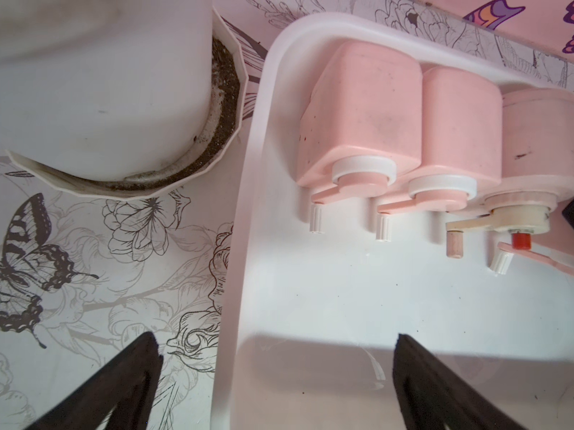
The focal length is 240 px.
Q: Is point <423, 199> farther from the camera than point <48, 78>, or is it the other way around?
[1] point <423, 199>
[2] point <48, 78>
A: 1
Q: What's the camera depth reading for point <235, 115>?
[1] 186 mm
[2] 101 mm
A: 1
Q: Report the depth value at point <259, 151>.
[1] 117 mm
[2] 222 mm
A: 1
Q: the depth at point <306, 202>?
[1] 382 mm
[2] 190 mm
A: 2
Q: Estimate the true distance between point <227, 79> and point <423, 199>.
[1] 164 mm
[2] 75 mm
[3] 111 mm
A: 1
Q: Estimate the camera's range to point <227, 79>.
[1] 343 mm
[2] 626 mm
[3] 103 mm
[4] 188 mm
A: 4
